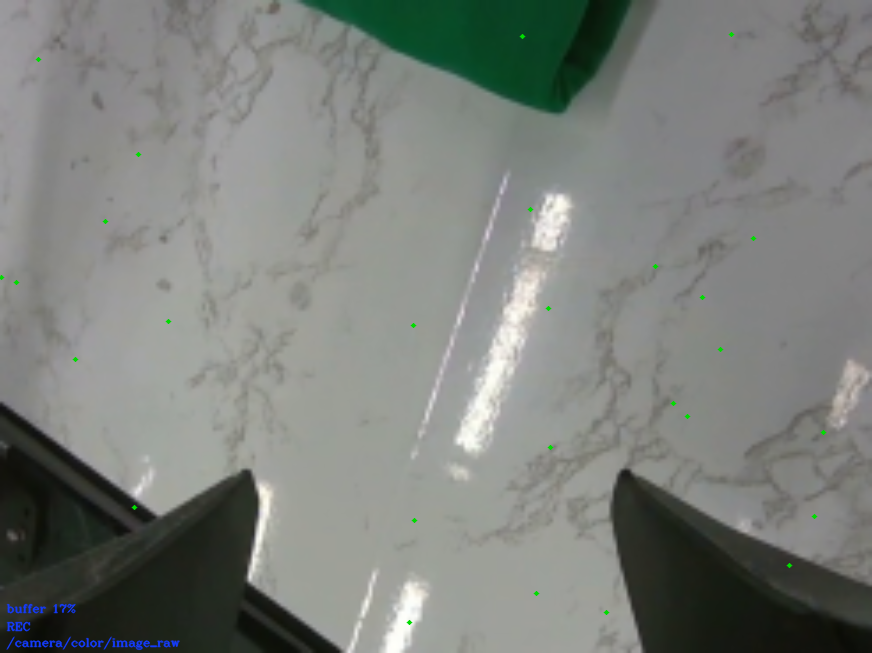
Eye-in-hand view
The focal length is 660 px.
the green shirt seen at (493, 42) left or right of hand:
right
